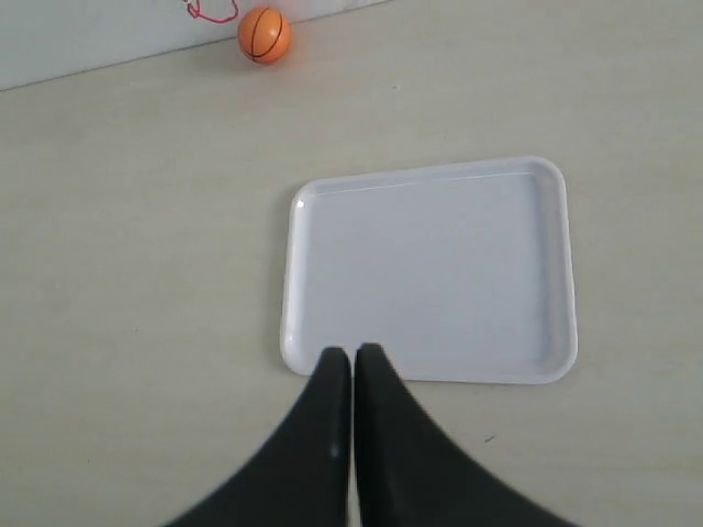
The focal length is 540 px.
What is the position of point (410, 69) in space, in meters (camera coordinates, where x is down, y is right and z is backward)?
(-0.181, 0.064, -0.574)

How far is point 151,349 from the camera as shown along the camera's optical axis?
591 millimetres

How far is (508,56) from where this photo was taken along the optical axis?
1.758 ft

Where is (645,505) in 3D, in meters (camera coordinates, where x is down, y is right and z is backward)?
(0.189, 0.211, -0.390)

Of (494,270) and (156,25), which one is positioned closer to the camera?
(494,270)

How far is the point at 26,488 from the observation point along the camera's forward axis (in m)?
0.599

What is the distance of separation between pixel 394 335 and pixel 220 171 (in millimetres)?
288

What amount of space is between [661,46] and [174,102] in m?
0.541

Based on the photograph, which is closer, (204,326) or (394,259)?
(394,259)

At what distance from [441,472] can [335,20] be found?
0.631 m

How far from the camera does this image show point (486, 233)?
0.491 metres

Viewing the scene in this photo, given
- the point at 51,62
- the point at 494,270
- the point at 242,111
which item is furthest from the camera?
the point at 51,62

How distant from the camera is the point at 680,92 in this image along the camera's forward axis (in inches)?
18.31

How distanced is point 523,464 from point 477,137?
291mm

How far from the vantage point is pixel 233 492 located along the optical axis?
0.065 metres

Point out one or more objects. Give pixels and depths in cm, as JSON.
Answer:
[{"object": "orange ball", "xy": [265, 33], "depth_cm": 60.1}, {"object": "tray", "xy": [555, 265], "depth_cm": 46.0}]

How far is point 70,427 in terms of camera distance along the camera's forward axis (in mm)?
600

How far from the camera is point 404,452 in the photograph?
0.076 meters
